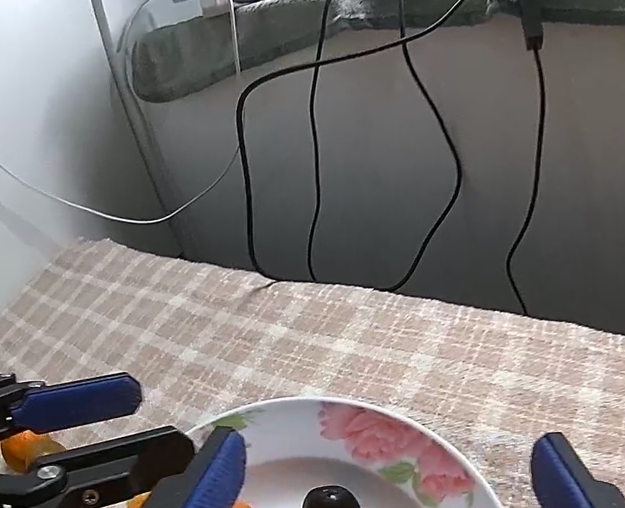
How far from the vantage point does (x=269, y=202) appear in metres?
0.494

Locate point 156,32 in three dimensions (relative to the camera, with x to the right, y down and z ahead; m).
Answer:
(-0.186, -0.257, 0.449)

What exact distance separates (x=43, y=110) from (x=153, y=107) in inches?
5.59

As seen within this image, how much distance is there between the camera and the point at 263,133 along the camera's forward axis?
44.3 centimetres

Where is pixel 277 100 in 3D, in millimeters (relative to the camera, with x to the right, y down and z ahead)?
(-37, -147, 410)

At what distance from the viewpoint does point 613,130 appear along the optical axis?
0.856 ft

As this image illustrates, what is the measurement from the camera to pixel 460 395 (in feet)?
0.698

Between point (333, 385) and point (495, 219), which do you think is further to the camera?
point (495, 219)

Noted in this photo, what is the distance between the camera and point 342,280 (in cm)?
49.8

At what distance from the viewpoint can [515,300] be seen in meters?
0.392

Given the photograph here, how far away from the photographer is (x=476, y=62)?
0.968ft

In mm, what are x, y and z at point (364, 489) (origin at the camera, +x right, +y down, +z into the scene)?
(20, 99, 169)

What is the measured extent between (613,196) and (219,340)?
1.020 ft

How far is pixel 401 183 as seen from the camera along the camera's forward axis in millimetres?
392

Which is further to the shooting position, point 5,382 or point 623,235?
point 623,235

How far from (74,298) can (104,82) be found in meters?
0.289

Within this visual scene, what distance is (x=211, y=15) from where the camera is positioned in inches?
14.94

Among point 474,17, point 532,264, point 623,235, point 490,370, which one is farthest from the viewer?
point 532,264

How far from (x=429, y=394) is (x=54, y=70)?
0.533m

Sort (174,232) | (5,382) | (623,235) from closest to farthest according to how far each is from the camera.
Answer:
(5,382) < (623,235) < (174,232)

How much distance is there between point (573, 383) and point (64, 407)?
0.800 ft
